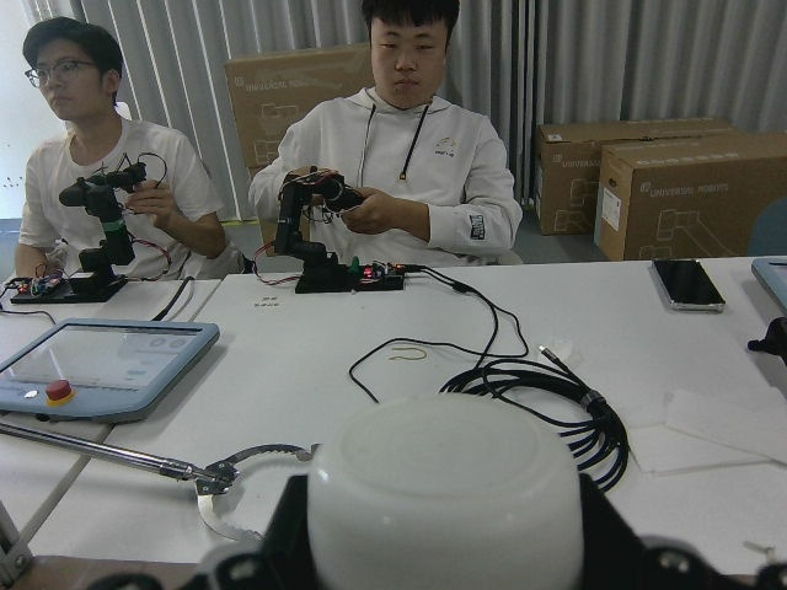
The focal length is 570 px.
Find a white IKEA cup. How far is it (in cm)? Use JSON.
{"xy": [449, 491], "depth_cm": 11.2}
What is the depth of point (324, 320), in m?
0.94
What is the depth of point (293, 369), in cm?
82.5
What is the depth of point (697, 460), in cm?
62.3
